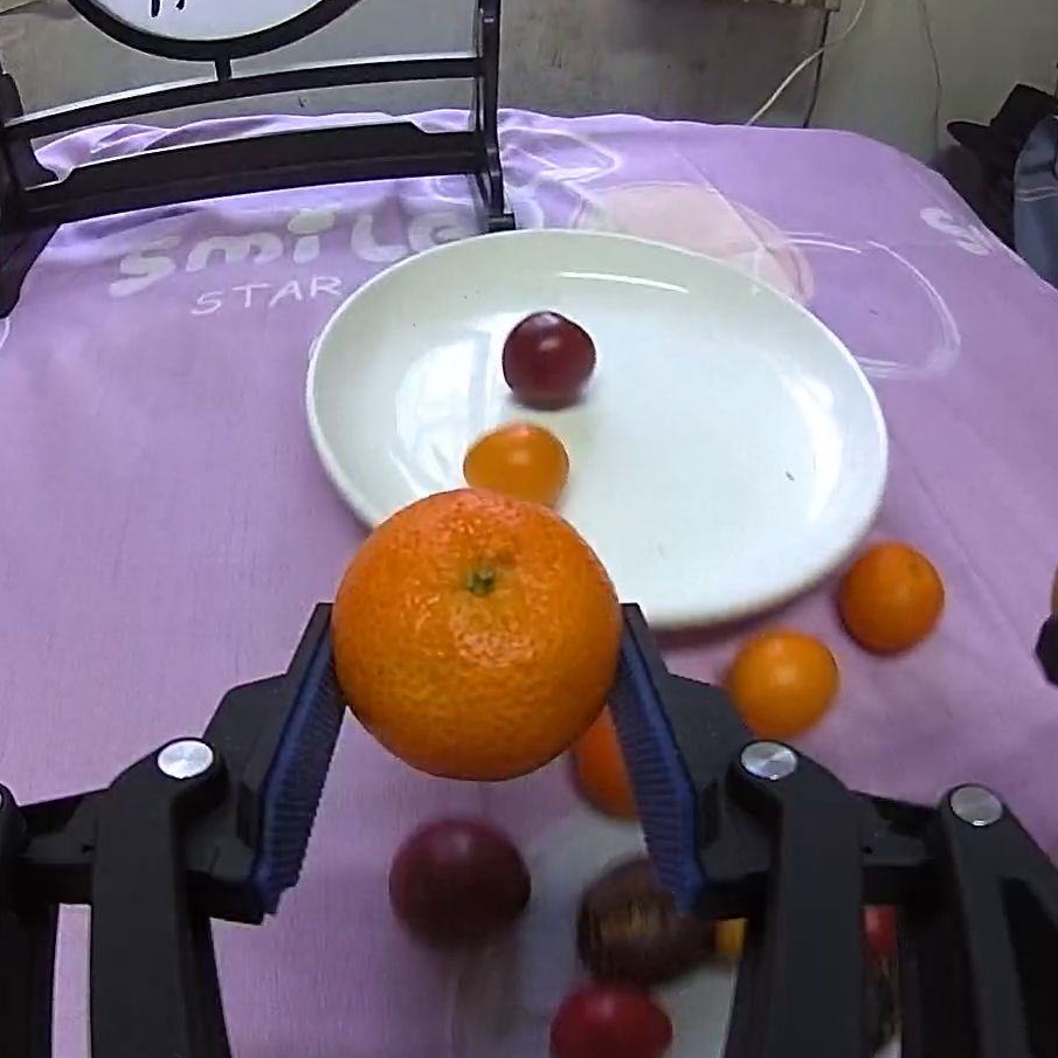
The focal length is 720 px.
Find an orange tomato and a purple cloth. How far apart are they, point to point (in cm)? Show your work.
Orange tomato: pixel (520, 461), depth ≈ 26.5 cm
Purple cloth: pixel (14, 555), depth ≈ 26.2 cm
Difference across the image ≈ 21.9 cm
Depth difference = 26.5 - 26.2 = 0.3 cm
Straight-line distance = √(difference across the image² + depth difference²) = √(21.9² + 0.3²) = 21.9 cm
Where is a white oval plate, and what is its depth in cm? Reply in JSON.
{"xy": [728, 440], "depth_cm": 31.4}
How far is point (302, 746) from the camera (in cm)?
8.5
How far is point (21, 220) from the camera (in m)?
0.424
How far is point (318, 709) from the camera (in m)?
0.094
